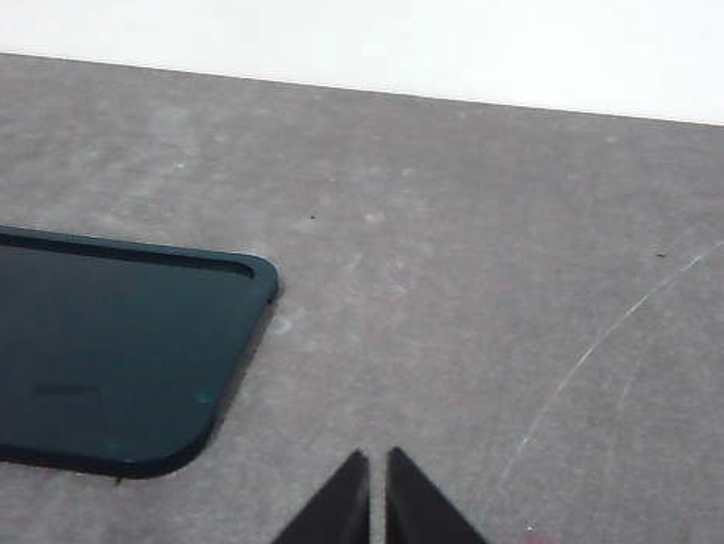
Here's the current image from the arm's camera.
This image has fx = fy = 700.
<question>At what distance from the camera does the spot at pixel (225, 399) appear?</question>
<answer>I'd say 31 centimetres.</answer>
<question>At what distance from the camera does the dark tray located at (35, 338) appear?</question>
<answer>I'd say 33 centimetres.</answer>
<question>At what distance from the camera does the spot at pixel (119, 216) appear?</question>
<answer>I'd say 45 centimetres.</answer>
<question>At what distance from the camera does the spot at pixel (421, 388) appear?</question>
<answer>I'd say 32 centimetres.</answer>
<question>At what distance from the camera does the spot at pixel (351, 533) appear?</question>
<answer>I'd say 9 centimetres.</answer>
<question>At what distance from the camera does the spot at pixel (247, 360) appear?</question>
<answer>I'd say 33 centimetres.</answer>
